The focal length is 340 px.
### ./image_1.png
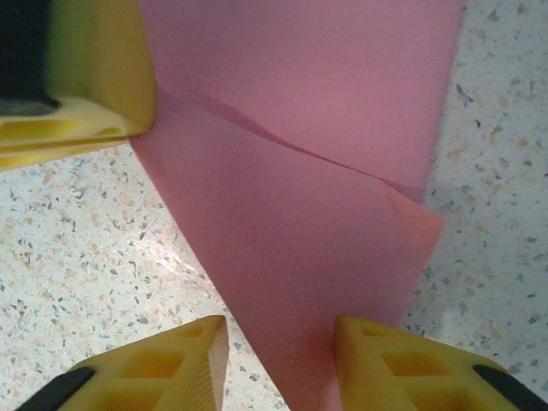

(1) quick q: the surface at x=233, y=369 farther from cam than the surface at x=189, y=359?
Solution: yes
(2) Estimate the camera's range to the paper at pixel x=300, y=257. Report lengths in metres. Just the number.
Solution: 0.102
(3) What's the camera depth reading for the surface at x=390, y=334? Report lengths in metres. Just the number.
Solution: 0.077
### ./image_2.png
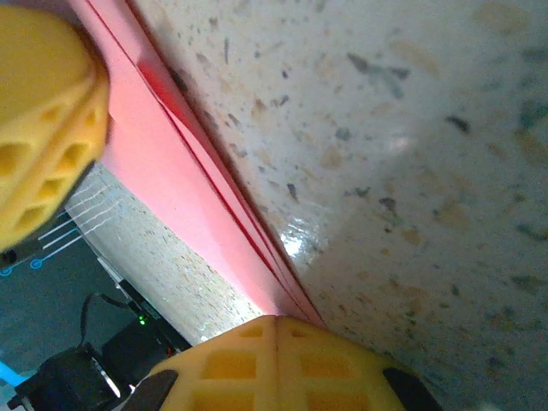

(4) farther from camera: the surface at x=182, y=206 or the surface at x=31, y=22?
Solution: surface at x=182, y=206
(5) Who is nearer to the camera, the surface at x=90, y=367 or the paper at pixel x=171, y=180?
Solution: paper at pixel x=171, y=180
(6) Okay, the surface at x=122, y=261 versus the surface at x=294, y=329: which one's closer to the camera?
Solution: surface at x=294, y=329
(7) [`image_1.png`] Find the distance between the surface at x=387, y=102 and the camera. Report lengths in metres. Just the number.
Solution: 0.099
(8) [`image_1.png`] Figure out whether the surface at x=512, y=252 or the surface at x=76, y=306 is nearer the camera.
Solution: surface at x=512, y=252
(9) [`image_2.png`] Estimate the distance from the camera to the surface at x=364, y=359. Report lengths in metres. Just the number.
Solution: 0.067
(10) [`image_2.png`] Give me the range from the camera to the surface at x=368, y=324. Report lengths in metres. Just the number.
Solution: 0.064
